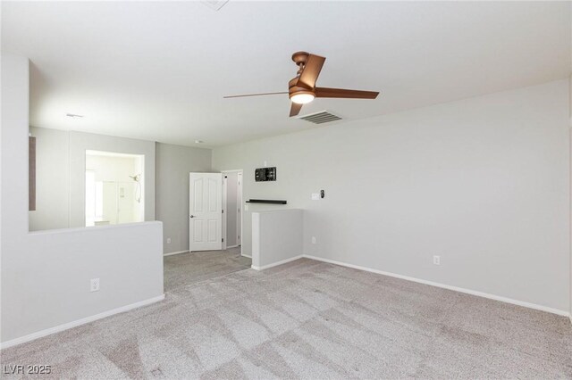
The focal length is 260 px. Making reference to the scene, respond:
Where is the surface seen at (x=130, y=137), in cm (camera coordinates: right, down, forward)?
(-333, -112, 564)

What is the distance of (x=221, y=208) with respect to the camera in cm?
669

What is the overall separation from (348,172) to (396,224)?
1215mm

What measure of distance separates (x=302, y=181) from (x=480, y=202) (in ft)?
9.82

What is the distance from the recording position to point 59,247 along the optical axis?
2.63m

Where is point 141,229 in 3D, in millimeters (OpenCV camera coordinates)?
(-1768, 487, 3230)

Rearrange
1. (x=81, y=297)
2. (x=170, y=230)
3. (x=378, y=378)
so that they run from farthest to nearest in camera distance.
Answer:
1. (x=170, y=230)
2. (x=81, y=297)
3. (x=378, y=378)

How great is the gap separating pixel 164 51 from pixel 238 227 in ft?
17.4

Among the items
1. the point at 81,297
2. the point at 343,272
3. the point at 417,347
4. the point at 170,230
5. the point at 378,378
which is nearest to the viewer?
the point at 378,378

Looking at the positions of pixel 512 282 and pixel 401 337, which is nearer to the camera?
pixel 401 337

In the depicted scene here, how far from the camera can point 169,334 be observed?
2564 millimetres

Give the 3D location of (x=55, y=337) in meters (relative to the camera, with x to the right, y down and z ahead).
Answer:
(-2.19, 1.40, 2.50)

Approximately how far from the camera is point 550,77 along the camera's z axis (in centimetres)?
287

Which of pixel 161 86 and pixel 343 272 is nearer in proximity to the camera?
pixel 161 86

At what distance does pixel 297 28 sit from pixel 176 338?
2.89 meters

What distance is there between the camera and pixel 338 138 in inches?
192

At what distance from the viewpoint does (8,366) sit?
6.87ft

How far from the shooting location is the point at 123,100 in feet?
11.4

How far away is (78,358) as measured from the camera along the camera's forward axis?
2207mm

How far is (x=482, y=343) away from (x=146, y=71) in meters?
4.14

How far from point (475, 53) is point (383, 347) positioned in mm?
2761

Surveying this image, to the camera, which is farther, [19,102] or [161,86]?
[161,86]

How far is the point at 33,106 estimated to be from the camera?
3635 millimetres
